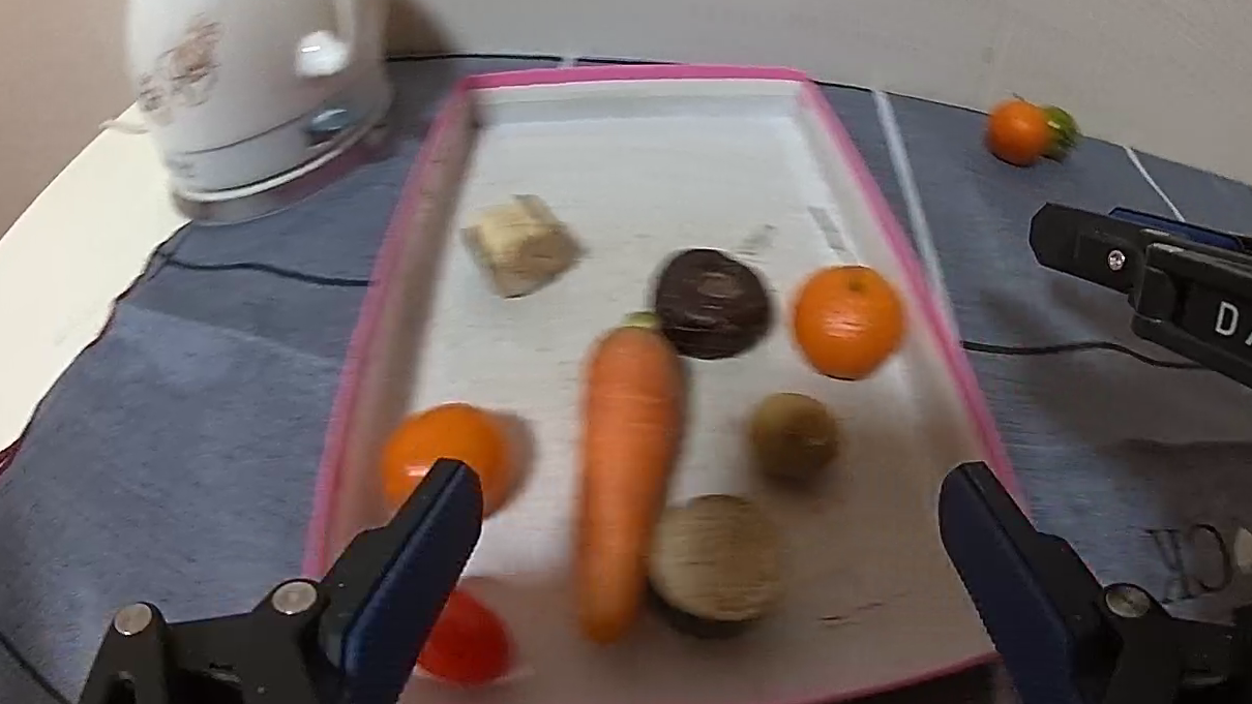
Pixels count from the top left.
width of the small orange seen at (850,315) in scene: 3.7 centimetres
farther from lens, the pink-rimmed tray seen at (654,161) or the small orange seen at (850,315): the pink-rimmed tray
